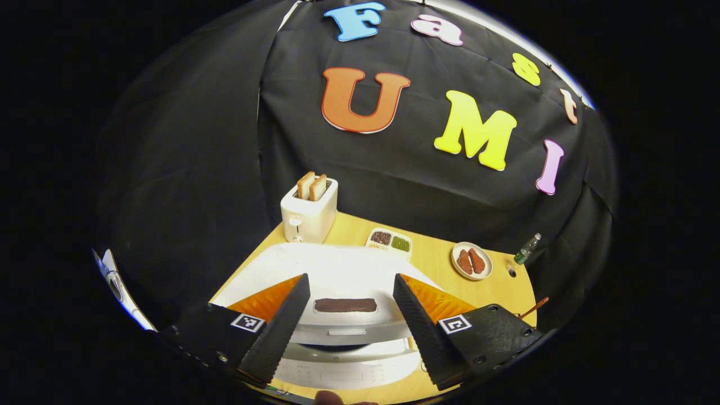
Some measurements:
Find the table and give the pixel. Don't guess: give 'n/a' if it isn't shown.
(439,253)
Could you check if the spot at (438,171) is closer to the camera than 0.26 metres? Write 1 for yes and 0 for no.
0
Depth reading at the spot at (419,85)?
approx. 0.47 metres
Where in the image do you see the divided dish, and how far from the camera (in metres)? Don't guess: give 'n/a' if it isn't shown.
(389,242), 0.56 metres
